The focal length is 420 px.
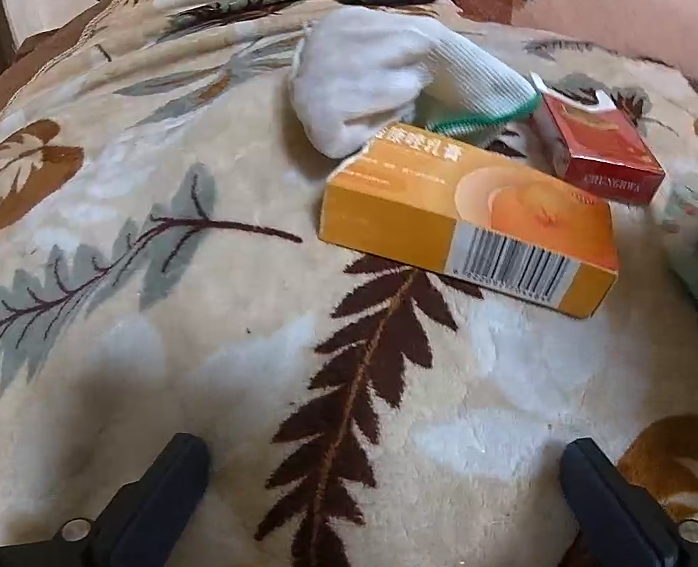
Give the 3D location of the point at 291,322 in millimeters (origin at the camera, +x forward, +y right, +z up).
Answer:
(130, -18, -12)

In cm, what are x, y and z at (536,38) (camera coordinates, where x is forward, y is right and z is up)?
(35.8, 18.7, 26.3)

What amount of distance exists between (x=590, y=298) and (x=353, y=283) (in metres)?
0.081

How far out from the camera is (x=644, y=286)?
14.3 centimetres

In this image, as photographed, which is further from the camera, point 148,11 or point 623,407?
point 148,11

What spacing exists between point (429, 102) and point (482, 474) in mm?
134

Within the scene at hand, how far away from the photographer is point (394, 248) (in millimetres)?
144

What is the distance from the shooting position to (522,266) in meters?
0.129

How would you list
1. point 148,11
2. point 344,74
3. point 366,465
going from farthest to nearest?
point 148,11 → point 344,74 → point 366,465

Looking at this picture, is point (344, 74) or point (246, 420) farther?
point (344, 74)

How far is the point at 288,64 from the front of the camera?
26.7cm

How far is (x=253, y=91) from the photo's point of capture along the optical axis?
0.179 m

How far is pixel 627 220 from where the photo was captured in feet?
0.548

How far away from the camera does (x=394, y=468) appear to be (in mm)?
100

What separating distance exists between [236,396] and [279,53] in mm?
262

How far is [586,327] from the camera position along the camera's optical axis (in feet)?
0.429

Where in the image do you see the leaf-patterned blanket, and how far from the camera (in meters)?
(114, 246), 0.152 meters

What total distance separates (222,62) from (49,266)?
0.665 ft
